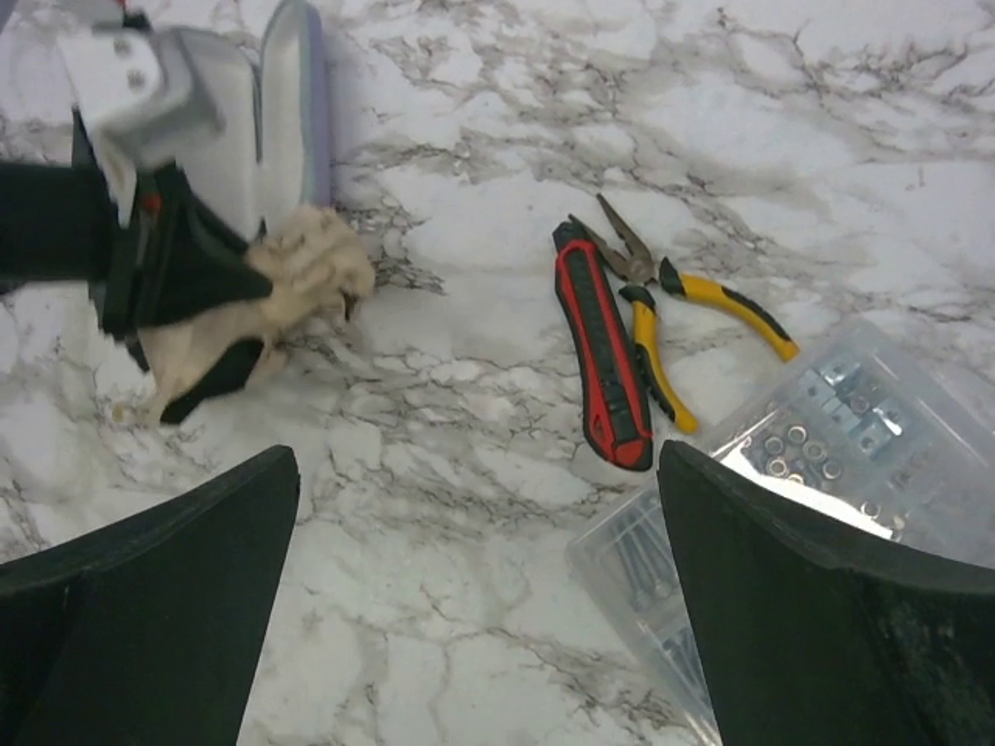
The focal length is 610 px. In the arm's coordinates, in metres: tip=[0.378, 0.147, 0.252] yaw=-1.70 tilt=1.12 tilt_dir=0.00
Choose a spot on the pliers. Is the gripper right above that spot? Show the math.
Pliers: at (638, 268)
Spot straight below the gripper: (591, 492)
Error right in the picture ~ 0.036 m
Error up in the picture ~ 0.134 m
Picture right, in the arm's axes = (cos(yaw), sin(yaw)) = (cos(-1.70), sin(-1.70)) = (-0.129, -0.992)
Picture up, in the arm's axes = (-sin(yaw), cos(yaw)) = (0.992, -0.129)
Move = error right * picture right + error up * picture up = 0.036 * (-0.129, -0.992) + 0.134 * (0.992, -0.129) = (0.128, -0.053) m
New position = tip + move = (0.378, 0.147) + (0.128, -0.053) = (0.506, 0.094) m
Length of the move = sqrt(0.128**2 + (-0.053)**2) = 0.139 m
Lined up (within 0.02 m)? 0.139 >= 0.02, so no
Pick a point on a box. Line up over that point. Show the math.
Box: at (855, 435)
Spot straight below the gripper: (591, 492)
Error right in the picture ~ 0.146 m
Error up in the picture ~ 0.027 m
Picture right, in the arm's axes = (cos(yaw), sin(yaw)) = (cos(-1.70), sin(-1.70)) = (-0.129, -0.992)
Picture up, in the arm's axes = (-sin(yaw), cos(yaw)) = (0.992, -0.129)
Move = error right * picture right + error up * picture up = 0.146 * (-0.129, -0.992) + 0.027 * (0.992, -0.129) = (0.008, -0.148) m
New position = tip + move = (0.378, 0.147) + (0.008, -0.148) = (0.386, -0.001) m
Length of the move = sqrt(0.008**2 + (-0.148)**2) = 0.148 m
Lined up before moving (within 0.02 m)? 0.148 >= 0.02, so no
